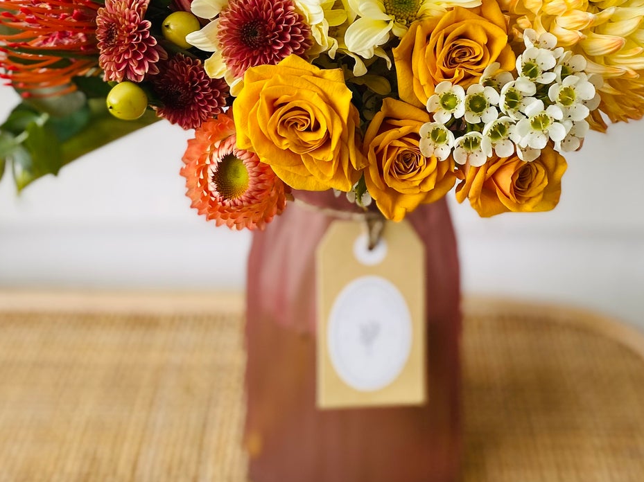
**If I'm looking through this camera, how far away is the frosted pink glass vase? Give it in centimeters. Format: JSON**
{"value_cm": 58.3}

**Quick one: depth of the cream paper gift tag? Give it in centimeters. Format: JSON**
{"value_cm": 56.5}

**Not the pixel distance, the real one: how far is the frosted pink glass vase at <345, 440> from the cream paper gift tag at <369, 316>? Give it in centimeters. Format: JSON**
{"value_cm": 5.9}

